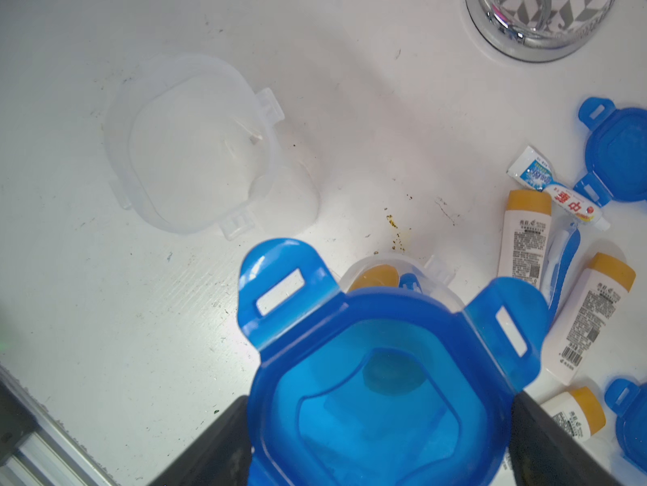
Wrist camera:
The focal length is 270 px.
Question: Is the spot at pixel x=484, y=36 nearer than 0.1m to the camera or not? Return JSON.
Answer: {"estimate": false}

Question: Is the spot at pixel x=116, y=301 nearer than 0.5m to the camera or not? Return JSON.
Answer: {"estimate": true}

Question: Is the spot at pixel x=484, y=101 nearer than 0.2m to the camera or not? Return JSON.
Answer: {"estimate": false}

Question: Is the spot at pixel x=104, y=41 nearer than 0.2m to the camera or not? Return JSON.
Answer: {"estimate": false}

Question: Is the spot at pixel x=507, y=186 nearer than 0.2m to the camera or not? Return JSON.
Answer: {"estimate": false}

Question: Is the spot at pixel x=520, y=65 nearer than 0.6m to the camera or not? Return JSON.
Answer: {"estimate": true}

